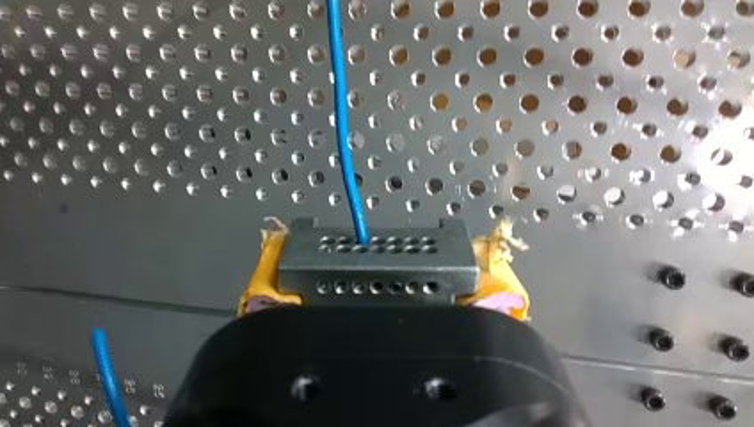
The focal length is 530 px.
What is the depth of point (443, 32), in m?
0.240
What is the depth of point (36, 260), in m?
0.322
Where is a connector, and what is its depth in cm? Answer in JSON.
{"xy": [374, 253], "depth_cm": 11.8}
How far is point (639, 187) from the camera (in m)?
0.234
